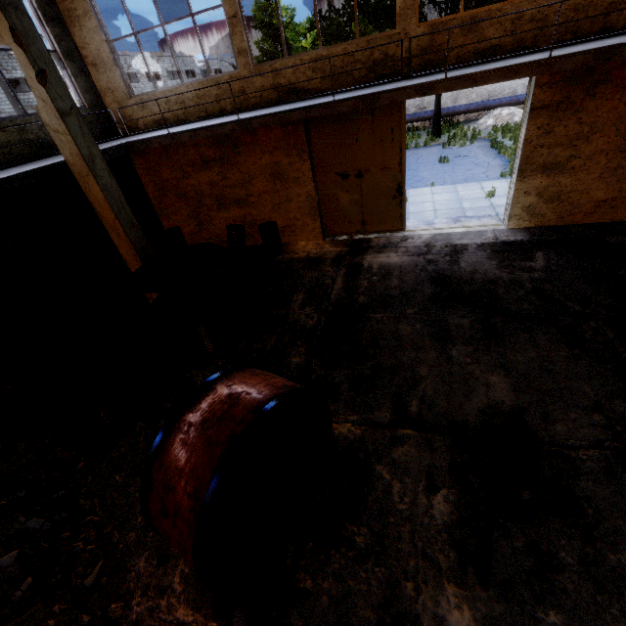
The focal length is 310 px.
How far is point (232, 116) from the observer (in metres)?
8.13

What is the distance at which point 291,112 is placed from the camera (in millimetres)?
6562

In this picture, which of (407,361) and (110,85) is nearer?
(407,361)

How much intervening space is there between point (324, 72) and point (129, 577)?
10527 millimetres

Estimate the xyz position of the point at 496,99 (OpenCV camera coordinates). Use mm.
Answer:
(14099, -16430, 24062)

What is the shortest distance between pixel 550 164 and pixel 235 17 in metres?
8.72

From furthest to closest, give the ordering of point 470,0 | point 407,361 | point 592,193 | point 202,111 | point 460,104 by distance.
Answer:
point 460,104, point 470,0, point 202,111, point 592,193, point 407,361

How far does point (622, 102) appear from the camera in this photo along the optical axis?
7.01 m

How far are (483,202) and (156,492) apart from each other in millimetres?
13426

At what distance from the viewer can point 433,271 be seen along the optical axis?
8062mm

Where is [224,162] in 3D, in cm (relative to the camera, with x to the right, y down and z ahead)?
(-282, -479, 998)

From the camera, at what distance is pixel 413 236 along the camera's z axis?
988 cm

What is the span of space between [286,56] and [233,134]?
2.51 m

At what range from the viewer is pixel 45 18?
814 cm

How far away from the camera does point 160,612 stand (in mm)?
3516

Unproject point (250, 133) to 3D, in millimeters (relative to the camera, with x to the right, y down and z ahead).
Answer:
(-1837, -5309, 9258)

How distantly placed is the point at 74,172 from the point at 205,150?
14.8 feet

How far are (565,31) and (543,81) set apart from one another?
846 mm

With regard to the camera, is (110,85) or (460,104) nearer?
(110,85)

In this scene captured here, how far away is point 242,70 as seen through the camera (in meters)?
8.35

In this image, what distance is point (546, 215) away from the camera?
28.7ft

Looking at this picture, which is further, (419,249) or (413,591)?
(419,249)

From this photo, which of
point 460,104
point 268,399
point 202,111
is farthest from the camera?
point 460,104
